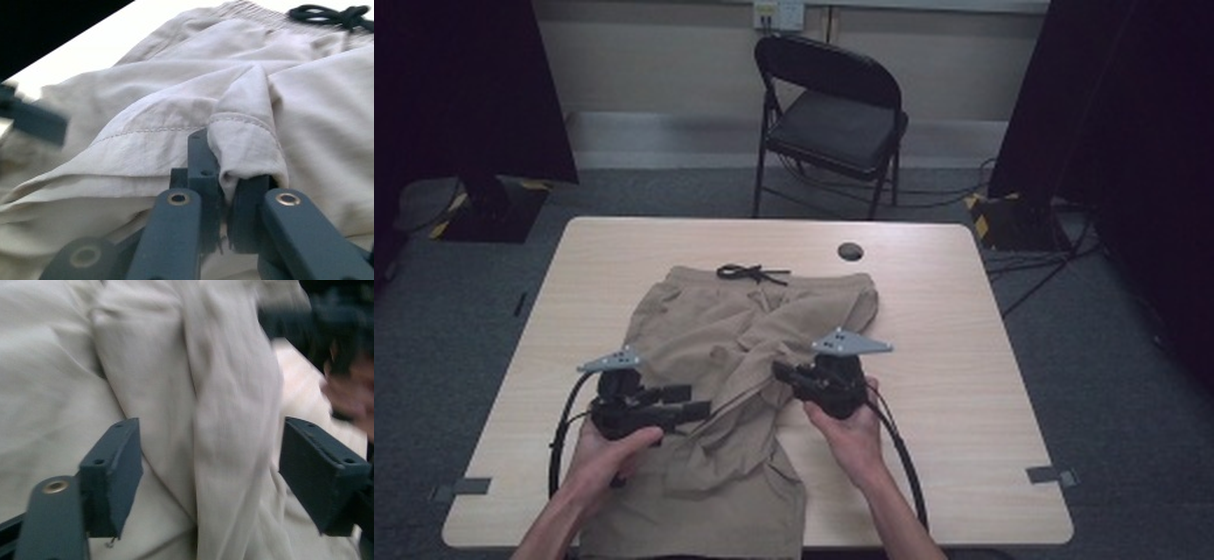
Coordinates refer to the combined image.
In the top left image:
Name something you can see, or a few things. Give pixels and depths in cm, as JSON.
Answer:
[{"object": "drawstring", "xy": [348, 14], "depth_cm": 26.8}]

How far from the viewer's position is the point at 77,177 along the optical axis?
167 millimetres

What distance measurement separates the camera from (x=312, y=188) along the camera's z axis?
0.168m

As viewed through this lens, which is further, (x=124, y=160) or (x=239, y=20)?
(x=239, y=20)

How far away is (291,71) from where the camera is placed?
210 mm

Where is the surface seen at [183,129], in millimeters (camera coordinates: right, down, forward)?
(-2, -6, 162)

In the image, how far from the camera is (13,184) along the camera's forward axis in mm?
251

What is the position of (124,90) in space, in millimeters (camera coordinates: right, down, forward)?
(-57, -45, 258)

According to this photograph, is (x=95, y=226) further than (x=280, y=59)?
No

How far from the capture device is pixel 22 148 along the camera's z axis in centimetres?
26.4

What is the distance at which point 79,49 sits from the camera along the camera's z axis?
0.420 m

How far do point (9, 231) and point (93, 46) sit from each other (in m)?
0.299

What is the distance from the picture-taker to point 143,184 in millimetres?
152

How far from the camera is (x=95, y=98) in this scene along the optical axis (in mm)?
269

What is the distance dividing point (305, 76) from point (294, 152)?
0.062 metres

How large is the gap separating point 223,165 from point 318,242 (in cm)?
3.7

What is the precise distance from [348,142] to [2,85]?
9.26 inches

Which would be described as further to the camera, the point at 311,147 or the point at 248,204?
the point at 311,147
